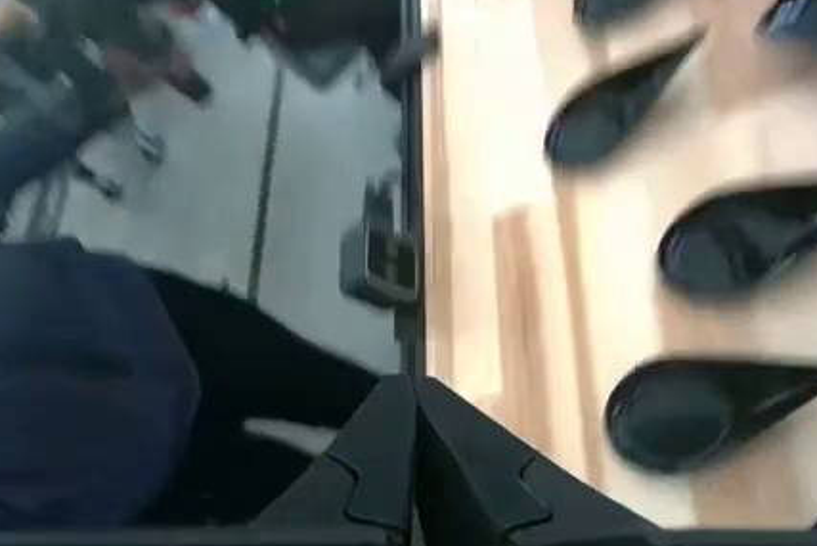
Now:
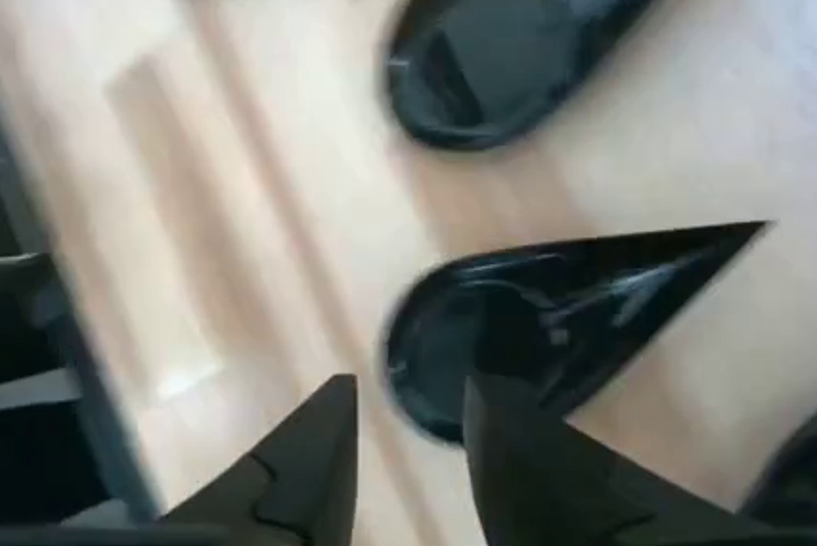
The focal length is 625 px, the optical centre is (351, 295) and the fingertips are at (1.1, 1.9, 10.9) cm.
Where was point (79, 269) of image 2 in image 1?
[433, 322]
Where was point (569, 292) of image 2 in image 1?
[735, 389]
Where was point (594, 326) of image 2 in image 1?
[742, 411]
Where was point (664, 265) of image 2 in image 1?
[792, 385]
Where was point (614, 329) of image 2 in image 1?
[754, 414]
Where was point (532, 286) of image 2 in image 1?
[715, 377]
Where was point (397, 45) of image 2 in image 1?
[674, 228]
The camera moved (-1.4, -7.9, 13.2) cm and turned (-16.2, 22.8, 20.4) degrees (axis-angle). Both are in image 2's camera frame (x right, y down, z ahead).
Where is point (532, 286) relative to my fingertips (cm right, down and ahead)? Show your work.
In image 1: (715, 377)
Lens distortion: small
Corrected for the turn = (715, 377) rotated by (16.2, -22.8, -20.4) degrees = (416, 124)
Parallax in y = 124 − 286 = -162 px
Pixels from centre = 124 − 295 = -171 px
Depth = (focal length × move down − pixels from centre × move ahead) ÷ parallax = (625 × (-7.9) − (-171) × 13.2) ÷ (-162) = (-4937.5 − (-2257.2)) ÷ (-162) = -2680.3 ÷ (-162) = 16.5 cm
Right of the camera = (x − centre x) × depth ÷ focal length = (532 − 351) × 16.5 ÷ 625 = 4.8 cm
Down from the camera = (y − centre y) × depth ÷ focal length = (286 − 295) × 16.5 ÷ 625 = -0.2 cm
From the fingertips = (right, down, depth) − fingertips = (4.8, -0.2, 16.5) − (1.1, 1.9, 10.9) = (3.7, -2.1, 5.6) cm
Between the fingers? no
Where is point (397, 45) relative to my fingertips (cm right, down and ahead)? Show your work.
In image 1: (674, 228)
Lens distortion: small
Corrected for the turn = (674, 228) rotated by (16.2, -22.8, -20.4) degrees = (346, -9)
Parallax in y = -9 − 45 = -54 px
Pixels from centre = -9 − 295 = -304 px
Depth = (focal length × move down − pixels from centre × move ahead) ÷ parallax = (625 × (-7.9) − (-304) × 13.2) ÷ (-54) = (-4937.5 − (-4012.8)) ÷ (-54) = -924.7 ÷ (-54) = 17.1 cm
Right of the camera = (x − centre x) × depth ÷ focal length = (397 − 351) × 17.1 ÷ 625 = 1.3 cm
Down from the camera = (y − centre y) × depth ÷ focal length = (45 − 295) × 17.1 ÷ 625 = -6.8 cm
From the fingertips = (right, down, depth) − fingertips = (1.3, -6.8, 17.1) − (1.1, 1.9, 10.9) = (0.2, -8.7, 6.2) cm
Between the fingers? no
